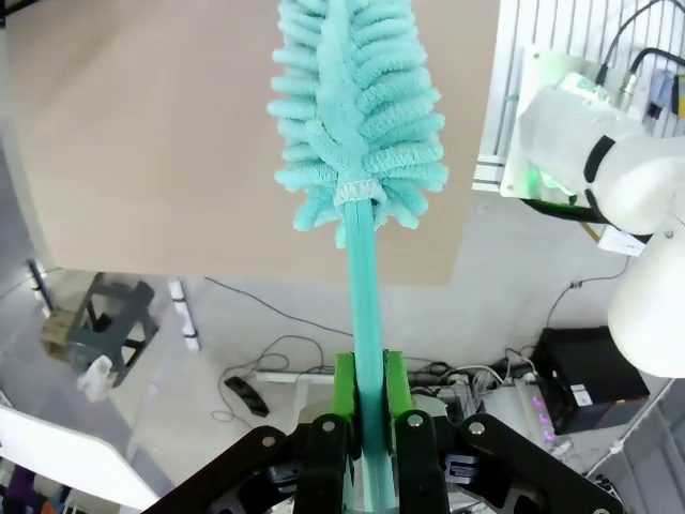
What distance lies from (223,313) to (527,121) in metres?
1.534

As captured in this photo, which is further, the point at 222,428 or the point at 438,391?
the point at 222,428

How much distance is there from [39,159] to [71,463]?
121.2 cm

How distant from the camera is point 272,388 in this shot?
6.564 feet

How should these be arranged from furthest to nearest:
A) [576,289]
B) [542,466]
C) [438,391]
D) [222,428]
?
[222,428], [438,391], [576,289], [542,466]

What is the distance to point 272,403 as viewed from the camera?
2.080 metres

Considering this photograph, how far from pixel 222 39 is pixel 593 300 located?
1944 millimetres

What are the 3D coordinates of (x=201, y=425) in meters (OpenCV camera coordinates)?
(-0.949, 1.067, 2.285)

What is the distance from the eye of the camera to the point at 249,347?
72.06 inches

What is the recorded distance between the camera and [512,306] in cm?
167.9

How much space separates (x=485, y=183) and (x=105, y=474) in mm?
1418

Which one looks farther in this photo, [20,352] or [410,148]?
[20,352]

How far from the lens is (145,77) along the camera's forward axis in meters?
0.350

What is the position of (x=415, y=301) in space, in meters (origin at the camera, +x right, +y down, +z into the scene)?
(0.302, 0.164, 1.660)

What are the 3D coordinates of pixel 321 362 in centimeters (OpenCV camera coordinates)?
(-12.1, 49.1, 188.3)

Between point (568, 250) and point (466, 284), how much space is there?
1.602 ft

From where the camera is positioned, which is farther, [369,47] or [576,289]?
[576,289]

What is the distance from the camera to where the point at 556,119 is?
0.429 metres

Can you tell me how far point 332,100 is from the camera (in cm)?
12.4

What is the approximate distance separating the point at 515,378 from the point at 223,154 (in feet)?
6.240

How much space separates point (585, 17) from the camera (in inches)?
15.89

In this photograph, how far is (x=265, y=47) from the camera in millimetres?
339

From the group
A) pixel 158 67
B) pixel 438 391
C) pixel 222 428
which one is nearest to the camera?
pixel 158 67
